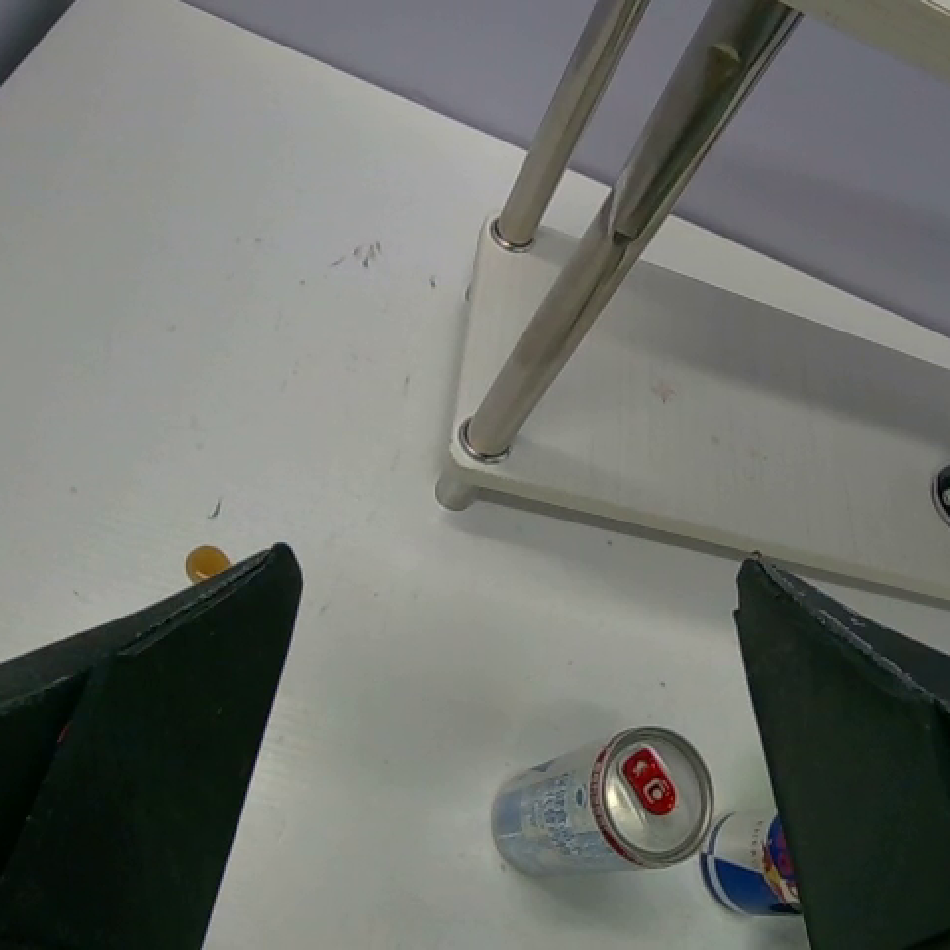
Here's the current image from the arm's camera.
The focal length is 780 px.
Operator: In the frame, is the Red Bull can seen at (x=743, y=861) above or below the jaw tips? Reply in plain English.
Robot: In the frame, the Red Bull can seen at (x=743, y=861) is below the jaw tips.
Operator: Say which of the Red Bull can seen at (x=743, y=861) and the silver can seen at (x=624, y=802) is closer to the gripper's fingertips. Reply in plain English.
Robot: In the comparison of the Red Bull can seen at (x=743, y=861) and the silver can seen at (x=624, y=802), the gripper's nearest is the silver can.
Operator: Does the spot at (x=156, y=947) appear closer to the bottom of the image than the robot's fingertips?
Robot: Yes.
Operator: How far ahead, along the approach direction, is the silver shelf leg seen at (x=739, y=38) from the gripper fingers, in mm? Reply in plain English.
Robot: The remaining forward travel before the fingers are even with the silver shelf leg seen at (x=739, y=38) is 153 millimeters.
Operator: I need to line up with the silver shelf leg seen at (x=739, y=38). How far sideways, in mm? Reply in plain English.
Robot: Measured sideways from the fingers, the position of the silver shelf leg seen at (x=739, y=38) is 59 millimeters right.
